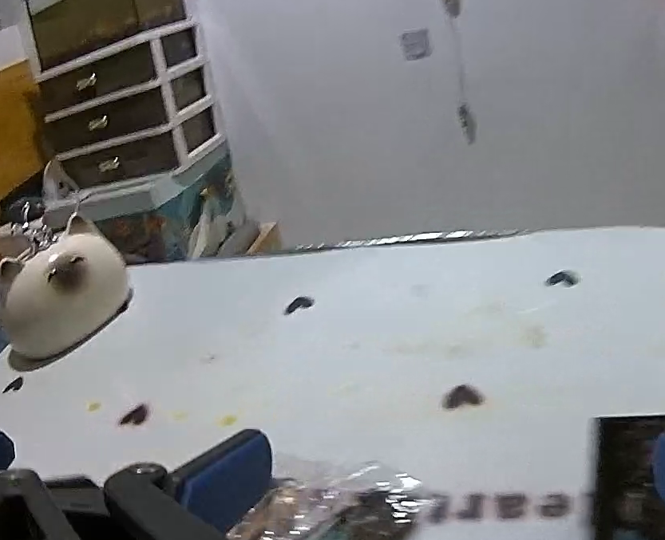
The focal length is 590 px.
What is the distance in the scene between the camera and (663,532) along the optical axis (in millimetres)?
225

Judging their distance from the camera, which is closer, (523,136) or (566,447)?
(566,447)

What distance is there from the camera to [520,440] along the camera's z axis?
376 mm

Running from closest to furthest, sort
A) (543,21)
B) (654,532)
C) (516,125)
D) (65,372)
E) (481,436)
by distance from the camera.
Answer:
1. (654,532)
2. (481,436)
3. (65,372)
4. (543,21)
5. (516,125)

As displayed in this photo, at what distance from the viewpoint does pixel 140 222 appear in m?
1.16

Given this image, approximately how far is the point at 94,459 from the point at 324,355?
230 mm

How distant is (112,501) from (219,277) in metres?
0.64

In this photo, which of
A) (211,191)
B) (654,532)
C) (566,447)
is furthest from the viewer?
(211,191)

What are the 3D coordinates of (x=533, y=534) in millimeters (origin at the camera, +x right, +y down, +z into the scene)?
(112, 156, 309)

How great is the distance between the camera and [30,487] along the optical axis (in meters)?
0.08

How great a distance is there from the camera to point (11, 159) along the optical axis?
1.38 m

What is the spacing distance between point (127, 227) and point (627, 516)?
1.11 m

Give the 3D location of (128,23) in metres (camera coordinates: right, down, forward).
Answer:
(-0.433, -0.486, 1.078)

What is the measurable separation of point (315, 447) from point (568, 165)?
3.109ft

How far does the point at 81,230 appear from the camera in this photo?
685 mm

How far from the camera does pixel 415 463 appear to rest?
387 mm

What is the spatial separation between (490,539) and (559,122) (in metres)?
0.99

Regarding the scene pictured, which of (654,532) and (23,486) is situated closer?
(23,486)

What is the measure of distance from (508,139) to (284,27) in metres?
0.54

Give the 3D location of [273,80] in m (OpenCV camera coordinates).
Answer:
(-0.143, -0.415, 1.272)

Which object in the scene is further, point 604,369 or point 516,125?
point 516,125

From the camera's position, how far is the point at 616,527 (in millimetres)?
245

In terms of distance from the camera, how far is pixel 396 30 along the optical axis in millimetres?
1136
